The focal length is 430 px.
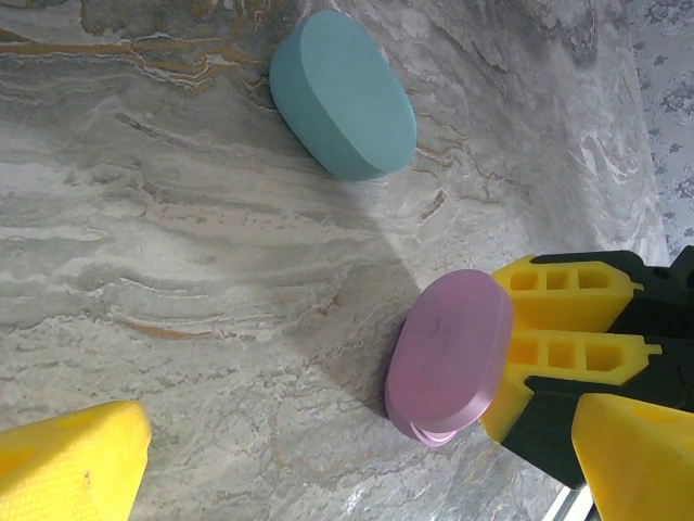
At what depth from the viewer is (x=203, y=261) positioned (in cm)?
12.7

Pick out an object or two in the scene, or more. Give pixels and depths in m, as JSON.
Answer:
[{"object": "closed blue oval case", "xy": [342, 97], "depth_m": 0.137}, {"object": "pink charging case", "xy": [450, 352], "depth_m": 0.144}]

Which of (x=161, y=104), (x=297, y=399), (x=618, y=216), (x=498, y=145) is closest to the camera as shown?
(x=161, y=104)

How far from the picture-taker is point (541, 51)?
1.047 feet

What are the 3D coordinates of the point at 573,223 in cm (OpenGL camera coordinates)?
(17.0, 2.9, -32.7)

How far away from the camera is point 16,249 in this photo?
98mm

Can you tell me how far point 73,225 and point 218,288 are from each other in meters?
0.04

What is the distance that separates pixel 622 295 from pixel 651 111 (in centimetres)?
56.3

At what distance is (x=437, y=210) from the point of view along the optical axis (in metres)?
0.21

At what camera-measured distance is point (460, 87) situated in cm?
23.5

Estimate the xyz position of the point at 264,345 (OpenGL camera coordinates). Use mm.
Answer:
(-29, -27, -138)

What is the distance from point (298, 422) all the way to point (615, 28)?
1.776ft

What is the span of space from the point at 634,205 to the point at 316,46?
0.44 meters

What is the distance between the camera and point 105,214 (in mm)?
111

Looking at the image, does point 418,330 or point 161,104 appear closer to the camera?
point 161,104

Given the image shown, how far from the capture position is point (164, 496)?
11.4cm

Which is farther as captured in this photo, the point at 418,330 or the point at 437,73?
the point at 437,73

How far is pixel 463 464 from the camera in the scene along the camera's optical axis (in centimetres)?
20.5
